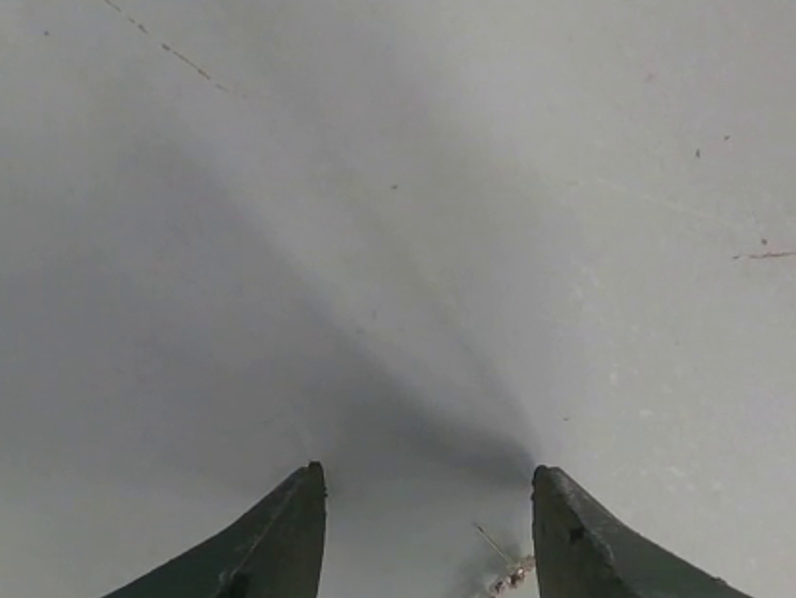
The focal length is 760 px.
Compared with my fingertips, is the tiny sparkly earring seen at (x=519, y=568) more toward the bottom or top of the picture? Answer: Bottom
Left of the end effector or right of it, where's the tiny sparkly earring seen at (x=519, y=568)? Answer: Right
